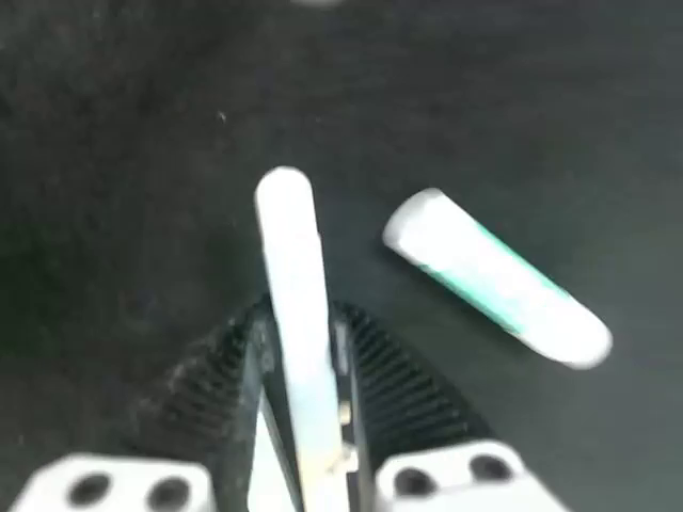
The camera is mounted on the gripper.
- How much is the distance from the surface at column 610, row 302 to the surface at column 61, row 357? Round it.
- 0.21 m or so.
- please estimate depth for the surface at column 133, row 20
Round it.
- The depth is 0.14 m.
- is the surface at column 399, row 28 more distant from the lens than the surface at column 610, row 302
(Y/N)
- N.
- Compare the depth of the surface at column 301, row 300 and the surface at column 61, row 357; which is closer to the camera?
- The surface at column 301, row 300 sits closer.
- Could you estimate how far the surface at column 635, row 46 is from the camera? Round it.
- Its depth is about 0.16 m.
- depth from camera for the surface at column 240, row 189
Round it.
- The camera is 0.16 m from the surface at column 240, row 189.
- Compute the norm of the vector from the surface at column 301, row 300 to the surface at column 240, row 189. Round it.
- Looks like 0.06 m.
